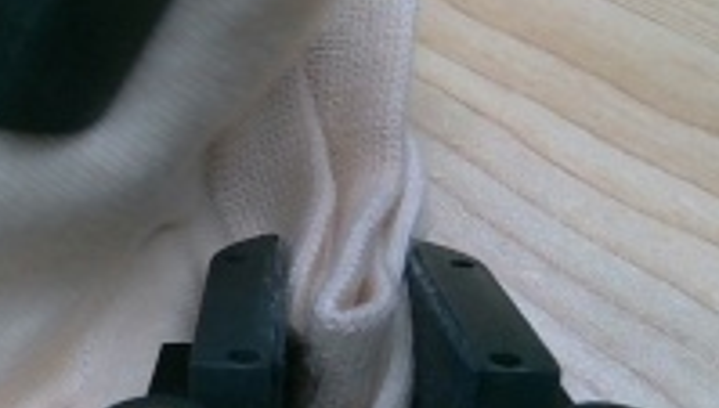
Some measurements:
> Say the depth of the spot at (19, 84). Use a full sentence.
Measured from the camera, the spot at (19, 84) is 6.2 centimeters away.
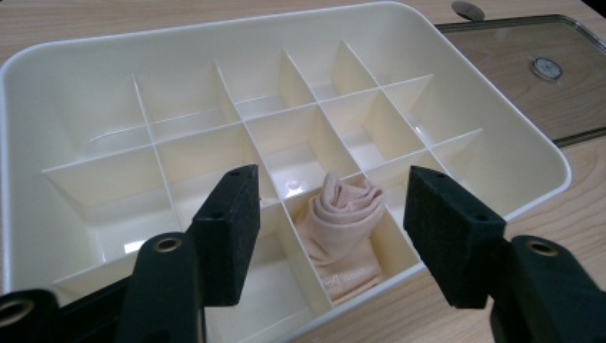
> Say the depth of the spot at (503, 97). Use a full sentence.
Measured from the camera, the spot at (503, 97) is 21.9 centimeters away.
